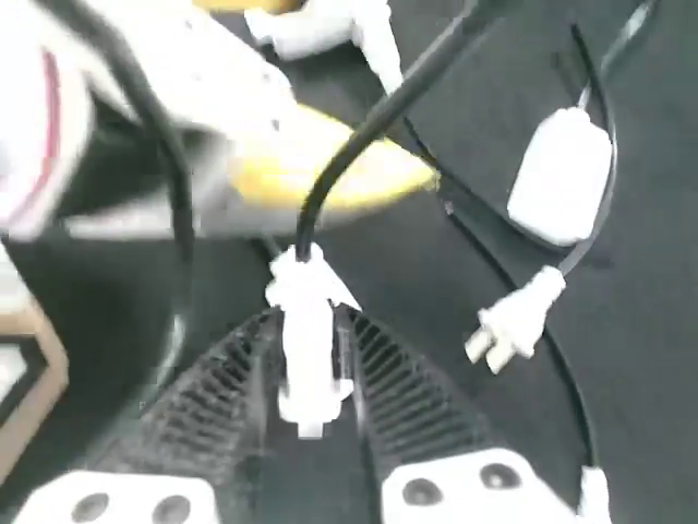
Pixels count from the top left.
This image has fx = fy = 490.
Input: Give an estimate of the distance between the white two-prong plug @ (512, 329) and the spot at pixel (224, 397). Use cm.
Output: 14.1 cm
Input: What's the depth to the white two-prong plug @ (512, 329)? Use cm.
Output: 20.3 cm
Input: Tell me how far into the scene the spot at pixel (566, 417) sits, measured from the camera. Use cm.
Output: 22.0 cm
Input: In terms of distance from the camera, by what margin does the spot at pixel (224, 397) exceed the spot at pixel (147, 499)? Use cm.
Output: 2.4 cm
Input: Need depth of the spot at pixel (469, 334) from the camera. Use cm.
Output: 21.7 cm
